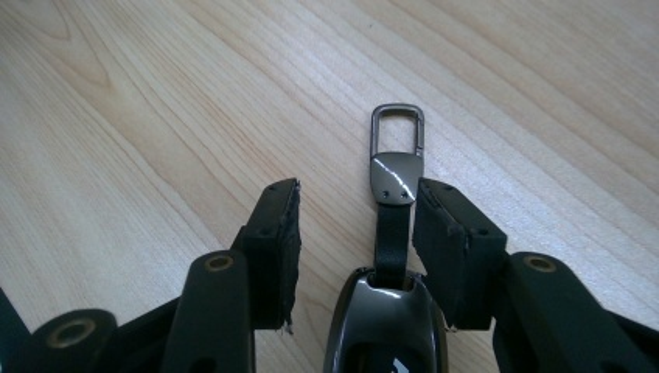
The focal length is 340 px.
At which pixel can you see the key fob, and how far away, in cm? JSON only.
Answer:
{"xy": [387, 319], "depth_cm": 11.2}

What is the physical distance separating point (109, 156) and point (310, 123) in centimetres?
9.8

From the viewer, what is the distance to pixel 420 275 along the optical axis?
11.6 cm

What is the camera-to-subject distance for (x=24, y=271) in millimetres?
155

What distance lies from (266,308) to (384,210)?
0.066m

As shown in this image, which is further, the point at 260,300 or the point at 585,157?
the point at 585,157

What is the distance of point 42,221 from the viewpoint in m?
0.158

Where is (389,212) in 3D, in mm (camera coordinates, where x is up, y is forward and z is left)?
(-10, 128, -23)

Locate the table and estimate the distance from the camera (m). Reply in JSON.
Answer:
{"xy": [117, 101], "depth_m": 0.165}

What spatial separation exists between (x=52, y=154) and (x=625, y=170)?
0.825 feet

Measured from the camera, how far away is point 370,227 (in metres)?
0.136

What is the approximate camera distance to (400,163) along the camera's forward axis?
0.429ft

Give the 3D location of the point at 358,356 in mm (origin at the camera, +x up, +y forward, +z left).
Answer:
(-57, 112, -10)

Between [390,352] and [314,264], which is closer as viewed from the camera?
[390,352]

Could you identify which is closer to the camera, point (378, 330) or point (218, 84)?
point (378, 330)

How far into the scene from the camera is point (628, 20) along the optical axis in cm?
13.7

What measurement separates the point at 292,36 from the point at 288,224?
0.358 ft

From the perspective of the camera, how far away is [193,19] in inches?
6.59

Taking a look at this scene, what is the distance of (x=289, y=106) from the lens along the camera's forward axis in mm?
151
